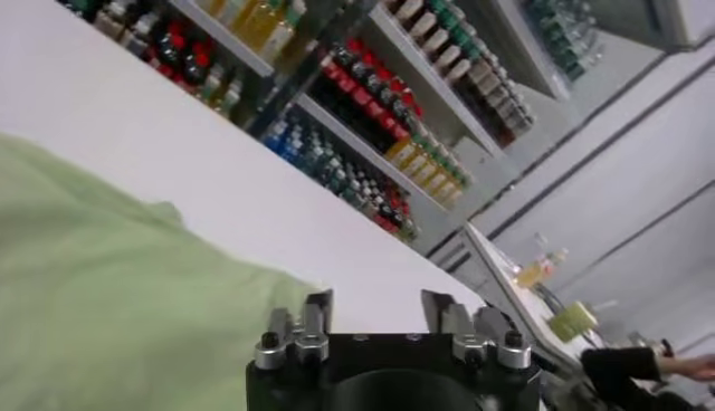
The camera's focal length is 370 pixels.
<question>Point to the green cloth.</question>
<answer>(102,290)</answer>
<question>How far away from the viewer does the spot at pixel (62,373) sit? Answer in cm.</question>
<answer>18.3</answer>
